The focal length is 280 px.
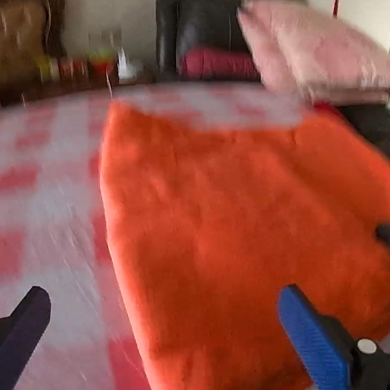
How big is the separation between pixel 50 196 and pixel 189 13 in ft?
3.794

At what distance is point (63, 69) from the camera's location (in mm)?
1116

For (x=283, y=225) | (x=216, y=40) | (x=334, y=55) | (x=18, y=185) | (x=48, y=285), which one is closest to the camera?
(x=48, y=285)

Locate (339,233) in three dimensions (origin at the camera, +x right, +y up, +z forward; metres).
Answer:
(0.099, -0.025, 0.170)

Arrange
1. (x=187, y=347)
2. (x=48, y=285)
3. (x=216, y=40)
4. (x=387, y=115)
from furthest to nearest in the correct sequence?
1. (x=216, y=40)
2. (x=387, y=115)
3. (x=48, y=285)
4. (x=187, y=347)

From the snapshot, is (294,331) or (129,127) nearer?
(294,331)

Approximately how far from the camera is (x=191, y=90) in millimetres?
494

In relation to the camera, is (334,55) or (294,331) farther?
(334,55)

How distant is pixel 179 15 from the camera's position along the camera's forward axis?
1080mm

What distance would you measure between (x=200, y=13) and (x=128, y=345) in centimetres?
124.9

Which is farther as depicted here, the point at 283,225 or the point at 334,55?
the point at 334,55

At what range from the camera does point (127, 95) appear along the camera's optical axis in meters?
0.457

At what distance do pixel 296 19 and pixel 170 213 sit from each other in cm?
94.1

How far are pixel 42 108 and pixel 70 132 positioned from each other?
0.155 metres

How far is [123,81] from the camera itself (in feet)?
3.453

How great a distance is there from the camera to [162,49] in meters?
1.138

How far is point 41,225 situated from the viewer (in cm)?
18.8

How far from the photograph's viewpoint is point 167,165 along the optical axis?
0.217 m

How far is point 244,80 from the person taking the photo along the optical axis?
3.244 feet

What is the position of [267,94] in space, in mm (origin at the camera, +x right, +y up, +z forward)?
(146, 197, 512)

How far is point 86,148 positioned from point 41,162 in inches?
2.11

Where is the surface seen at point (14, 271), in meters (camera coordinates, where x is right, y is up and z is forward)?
(-0.118, -0.049, 0.150)

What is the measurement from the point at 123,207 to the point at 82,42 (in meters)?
1.450
